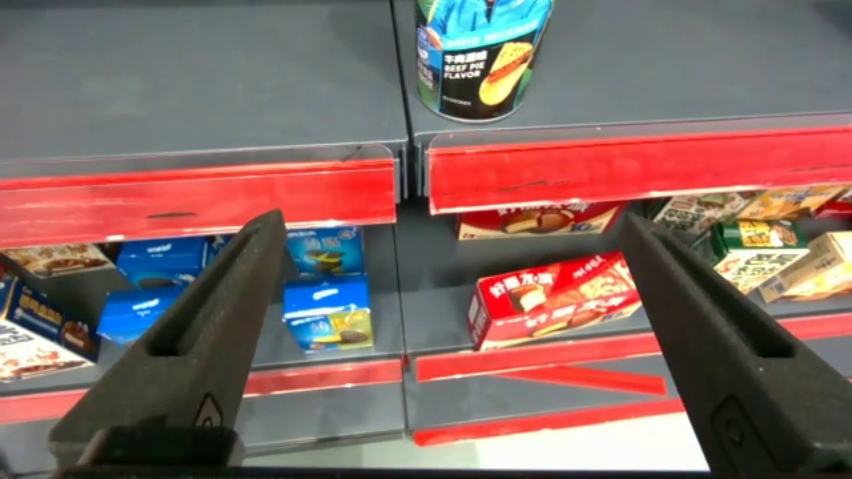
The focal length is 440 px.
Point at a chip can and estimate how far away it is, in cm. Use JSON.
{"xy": [477, 33], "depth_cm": 20.6}
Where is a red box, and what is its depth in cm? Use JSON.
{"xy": [539, 301], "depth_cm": 52.1}
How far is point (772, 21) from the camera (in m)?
0.307
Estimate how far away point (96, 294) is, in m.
0.597
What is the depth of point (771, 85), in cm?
27.0
